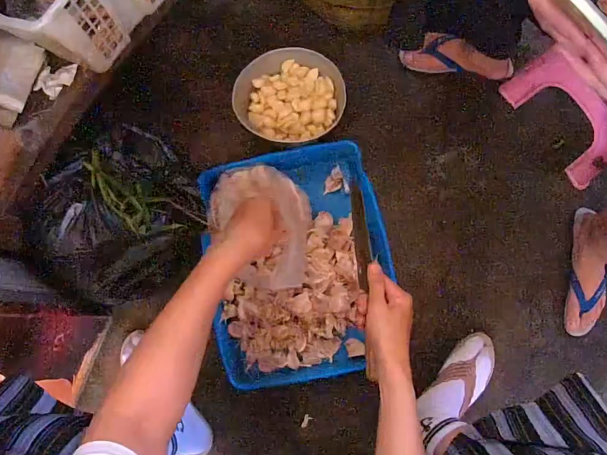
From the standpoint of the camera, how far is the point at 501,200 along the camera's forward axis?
66.3 centimetres

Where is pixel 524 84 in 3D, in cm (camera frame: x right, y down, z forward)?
(47.3, -31.7, 66.9)

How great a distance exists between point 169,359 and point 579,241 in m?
0.735

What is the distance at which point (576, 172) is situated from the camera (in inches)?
25.49

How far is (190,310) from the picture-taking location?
338 mm

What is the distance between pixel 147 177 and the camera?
21.07 inches

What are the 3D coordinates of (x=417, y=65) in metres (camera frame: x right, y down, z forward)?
(0.227, -0.326, 0.680)

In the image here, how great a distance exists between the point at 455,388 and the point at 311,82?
1.863 feet

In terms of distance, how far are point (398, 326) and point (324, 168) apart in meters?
0.318

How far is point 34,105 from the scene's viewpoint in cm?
44.9

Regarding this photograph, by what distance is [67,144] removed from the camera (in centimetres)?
46.7

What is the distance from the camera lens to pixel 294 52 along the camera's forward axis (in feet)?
2.109

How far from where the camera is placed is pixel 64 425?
0.260 m

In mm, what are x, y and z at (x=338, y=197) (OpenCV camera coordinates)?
(60, -51, 640)

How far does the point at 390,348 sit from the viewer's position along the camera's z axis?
40.0 centimetres

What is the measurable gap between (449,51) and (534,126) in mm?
238
